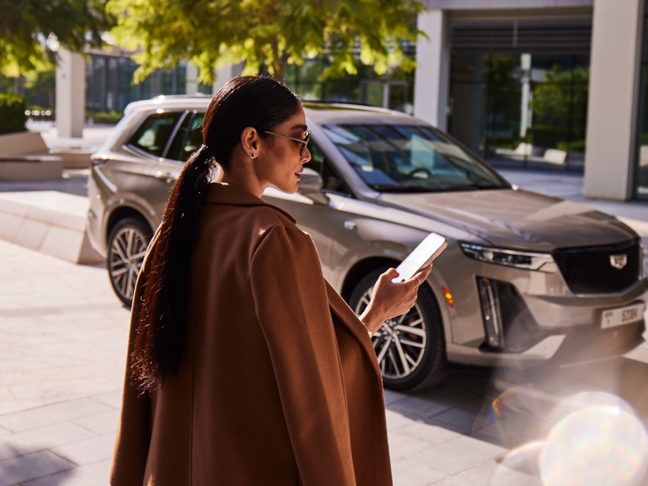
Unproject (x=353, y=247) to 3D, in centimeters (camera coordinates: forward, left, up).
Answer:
(554, -19, -3)

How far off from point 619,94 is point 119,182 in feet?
45.7

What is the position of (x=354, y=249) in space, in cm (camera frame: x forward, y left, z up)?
(554, -20, -4)

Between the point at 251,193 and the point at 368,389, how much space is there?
57cm

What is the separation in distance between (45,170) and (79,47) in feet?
21.7

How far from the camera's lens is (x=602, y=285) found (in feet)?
17.5

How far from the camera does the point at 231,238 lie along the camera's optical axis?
184 cm

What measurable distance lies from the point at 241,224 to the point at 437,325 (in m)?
3.46

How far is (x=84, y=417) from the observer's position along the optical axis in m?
4.84

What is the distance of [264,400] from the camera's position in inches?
72.8

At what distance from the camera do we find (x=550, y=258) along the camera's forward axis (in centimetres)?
504

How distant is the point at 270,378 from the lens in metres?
1.84

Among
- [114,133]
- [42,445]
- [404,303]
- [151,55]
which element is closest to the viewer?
[404,303]

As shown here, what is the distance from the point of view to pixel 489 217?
534cm

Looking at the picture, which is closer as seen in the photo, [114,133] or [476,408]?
[476,408]

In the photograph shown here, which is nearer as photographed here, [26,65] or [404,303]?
[404,303]

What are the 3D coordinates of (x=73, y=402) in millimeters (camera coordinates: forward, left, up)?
(5070, 1517, -966)

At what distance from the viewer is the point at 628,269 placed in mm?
5583

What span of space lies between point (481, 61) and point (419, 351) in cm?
2607

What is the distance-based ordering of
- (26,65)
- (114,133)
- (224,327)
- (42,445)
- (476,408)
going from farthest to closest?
(26,65) → (114,133) → (476,408) → (42,445) → (224,327)

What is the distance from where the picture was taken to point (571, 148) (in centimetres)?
2868

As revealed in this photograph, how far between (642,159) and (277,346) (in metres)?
18.4

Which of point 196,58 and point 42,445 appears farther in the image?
point 196,58
